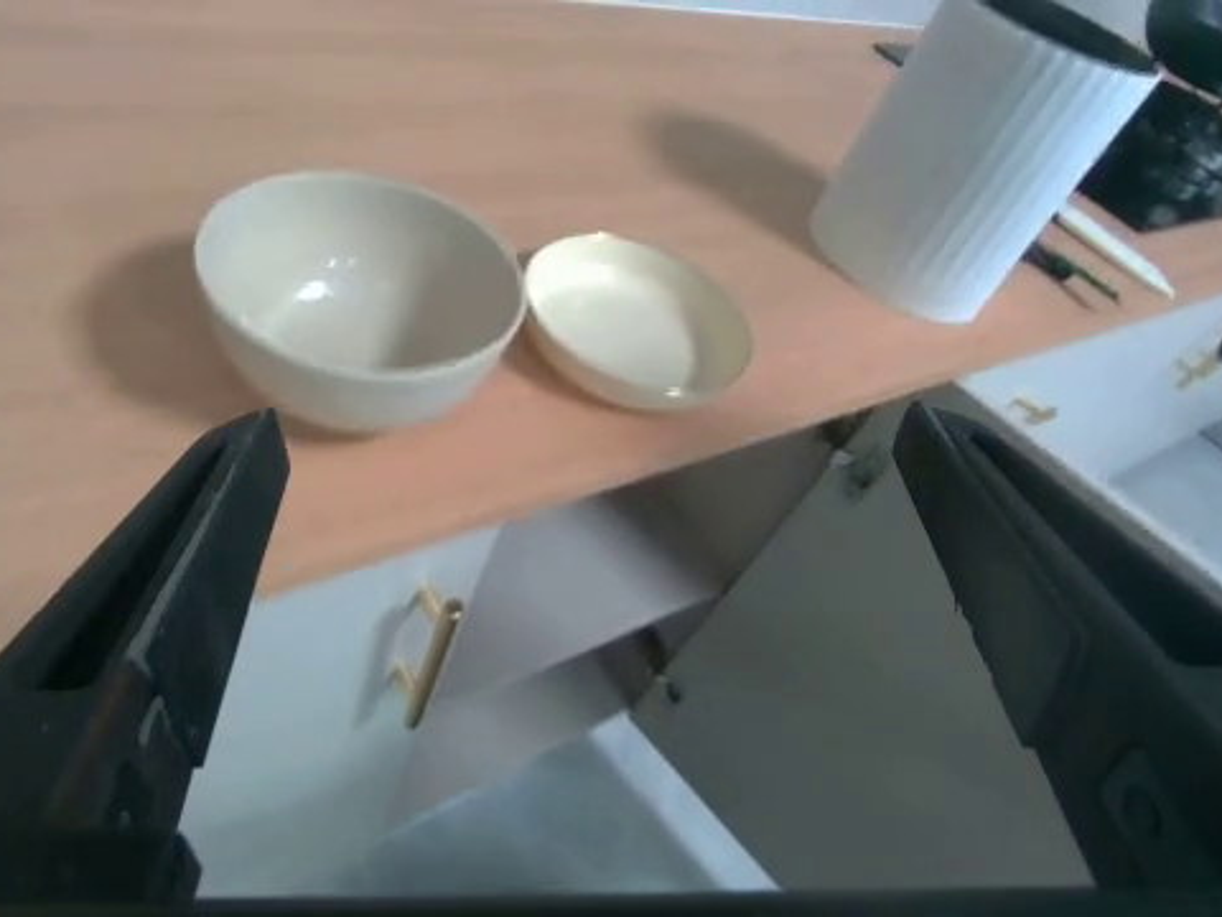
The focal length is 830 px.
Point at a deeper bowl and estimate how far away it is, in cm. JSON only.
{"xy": [360, 294], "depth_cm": 42.9}
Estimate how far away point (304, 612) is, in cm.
38.7
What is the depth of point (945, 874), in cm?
74.7
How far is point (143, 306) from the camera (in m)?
0.393
